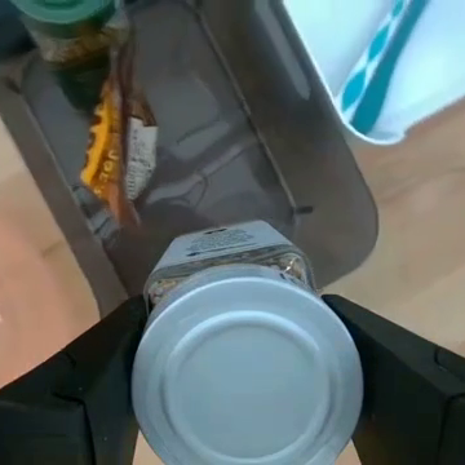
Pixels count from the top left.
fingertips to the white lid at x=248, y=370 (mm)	36
